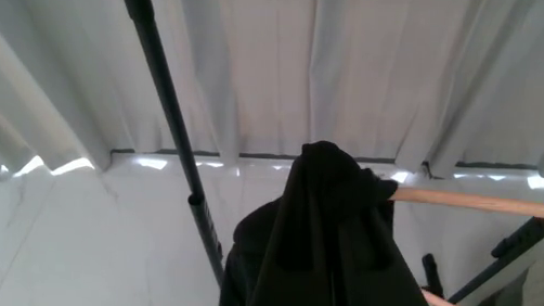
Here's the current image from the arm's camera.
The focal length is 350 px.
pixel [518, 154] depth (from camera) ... 1.51 m.
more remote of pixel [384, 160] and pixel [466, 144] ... Pixel [384, 160].
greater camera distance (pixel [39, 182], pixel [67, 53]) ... Pixel [39, 182].
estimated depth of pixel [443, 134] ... 1.39 m.
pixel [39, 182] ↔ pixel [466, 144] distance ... 1.75 m.
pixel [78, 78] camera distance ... 1.29 m.
